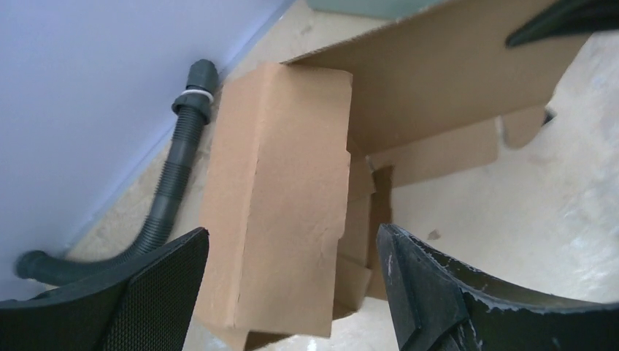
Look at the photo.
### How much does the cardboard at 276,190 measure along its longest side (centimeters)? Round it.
Estimated 17 cm.

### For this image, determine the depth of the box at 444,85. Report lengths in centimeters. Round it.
Roughly 30 cm from the viewpoint.

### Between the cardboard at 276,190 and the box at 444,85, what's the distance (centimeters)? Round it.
20 cm

